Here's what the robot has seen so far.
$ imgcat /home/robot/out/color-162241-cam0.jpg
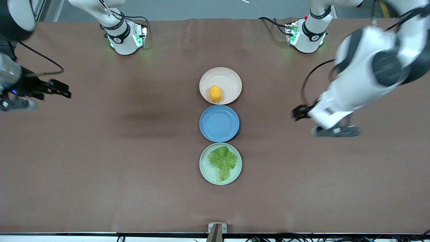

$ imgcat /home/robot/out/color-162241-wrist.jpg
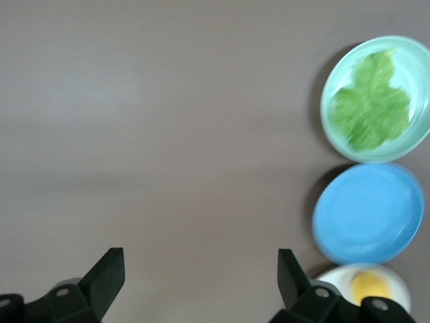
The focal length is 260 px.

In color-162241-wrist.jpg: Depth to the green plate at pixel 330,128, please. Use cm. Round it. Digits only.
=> 44
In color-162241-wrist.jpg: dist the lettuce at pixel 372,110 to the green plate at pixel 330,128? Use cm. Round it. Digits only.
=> 8
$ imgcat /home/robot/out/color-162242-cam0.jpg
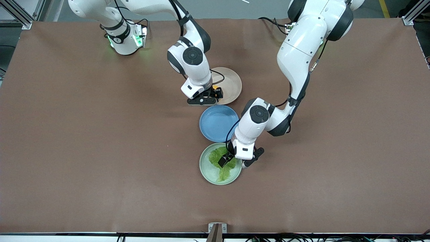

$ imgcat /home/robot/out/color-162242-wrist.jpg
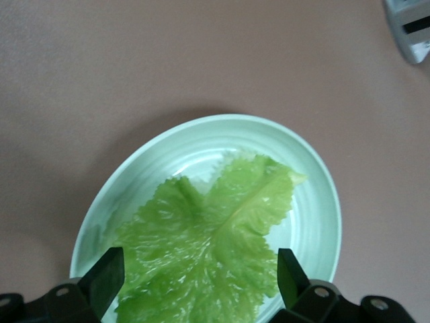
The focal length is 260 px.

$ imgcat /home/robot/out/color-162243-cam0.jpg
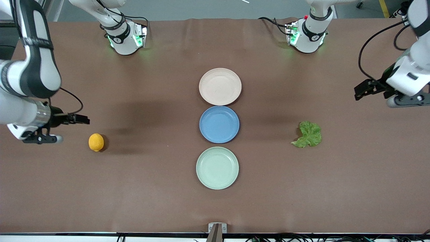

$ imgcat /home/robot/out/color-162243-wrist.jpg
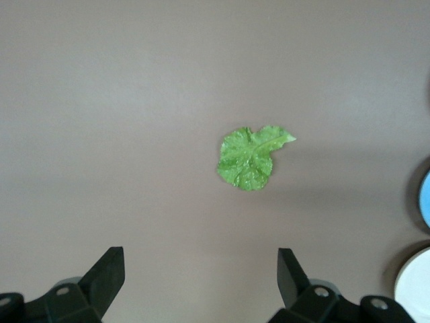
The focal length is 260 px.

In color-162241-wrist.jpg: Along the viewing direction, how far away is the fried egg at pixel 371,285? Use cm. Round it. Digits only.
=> 48
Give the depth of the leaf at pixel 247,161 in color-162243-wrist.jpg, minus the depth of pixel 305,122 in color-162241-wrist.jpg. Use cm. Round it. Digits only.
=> 9
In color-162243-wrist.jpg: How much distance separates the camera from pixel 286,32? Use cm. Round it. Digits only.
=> 50
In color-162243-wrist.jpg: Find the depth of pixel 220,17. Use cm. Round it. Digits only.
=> 50
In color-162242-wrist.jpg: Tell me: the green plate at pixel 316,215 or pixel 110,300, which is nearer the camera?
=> pixel 110,300
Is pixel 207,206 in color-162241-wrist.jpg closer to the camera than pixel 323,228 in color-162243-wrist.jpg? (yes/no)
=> Yes
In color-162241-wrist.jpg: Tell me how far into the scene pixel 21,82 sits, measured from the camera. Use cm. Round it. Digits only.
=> 43
